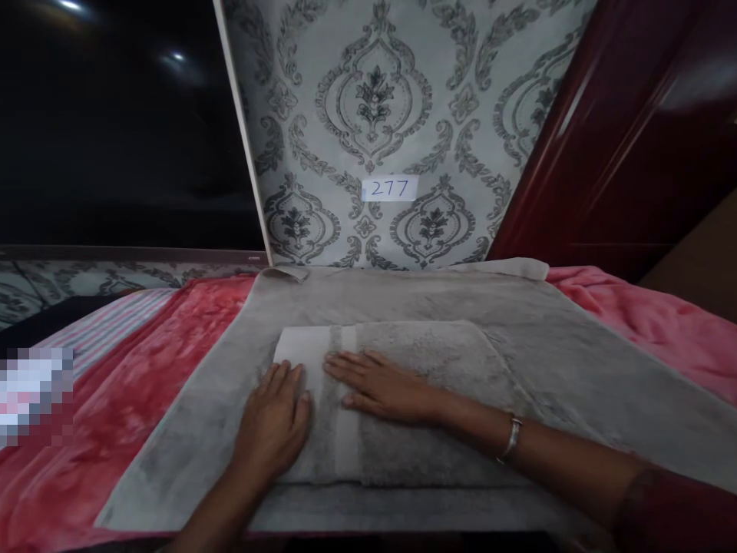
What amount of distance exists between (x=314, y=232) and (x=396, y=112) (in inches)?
14.14

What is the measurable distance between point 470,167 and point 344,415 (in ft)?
2.180

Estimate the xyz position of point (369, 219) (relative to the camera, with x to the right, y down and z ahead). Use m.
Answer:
(-0.001, -0.189, 0.626)

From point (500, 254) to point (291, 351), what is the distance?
642 millimetres

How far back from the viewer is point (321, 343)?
17.05 inches

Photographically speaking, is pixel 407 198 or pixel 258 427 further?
pixel 407 198

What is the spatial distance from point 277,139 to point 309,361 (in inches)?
22.21

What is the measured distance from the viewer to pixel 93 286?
0.672 meters

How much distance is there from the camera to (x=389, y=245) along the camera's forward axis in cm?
68.1

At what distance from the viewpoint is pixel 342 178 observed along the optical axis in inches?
21.86

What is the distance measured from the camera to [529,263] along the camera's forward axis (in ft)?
2.298

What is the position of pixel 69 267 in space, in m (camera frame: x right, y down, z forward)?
(-0.837, -0.032, 0.620)

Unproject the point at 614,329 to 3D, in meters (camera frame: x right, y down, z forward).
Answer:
(0.530, 0.152, 0.588)

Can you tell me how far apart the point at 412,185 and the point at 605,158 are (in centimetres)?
40.6

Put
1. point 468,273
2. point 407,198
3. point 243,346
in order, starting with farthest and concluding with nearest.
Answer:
point 468,273 → point 407,198 → point 243,346

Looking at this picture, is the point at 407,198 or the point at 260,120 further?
the point at 407,198

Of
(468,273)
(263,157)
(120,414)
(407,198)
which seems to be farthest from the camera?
(468,273)

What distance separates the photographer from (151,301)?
58.8cm

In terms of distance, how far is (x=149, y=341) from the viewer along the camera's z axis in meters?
0.428

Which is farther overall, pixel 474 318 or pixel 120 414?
pixel 474 318

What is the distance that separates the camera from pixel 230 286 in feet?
1.964

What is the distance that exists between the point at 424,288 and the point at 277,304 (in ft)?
1.233

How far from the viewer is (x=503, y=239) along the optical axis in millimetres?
699
